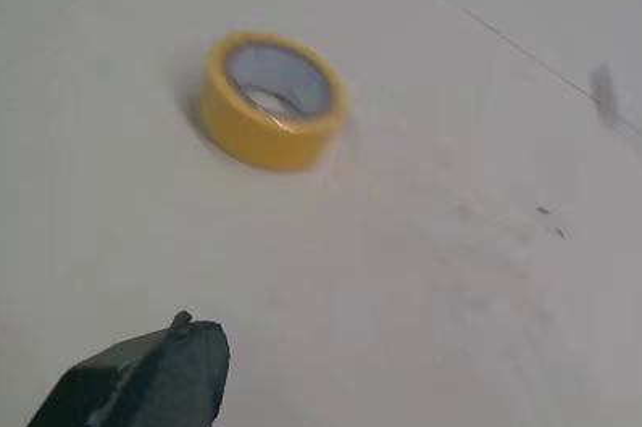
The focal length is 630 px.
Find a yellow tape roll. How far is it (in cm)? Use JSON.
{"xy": [271, 103], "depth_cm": 21.5}
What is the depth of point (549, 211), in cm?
26.7
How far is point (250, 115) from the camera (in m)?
0.195
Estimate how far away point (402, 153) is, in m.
0.242
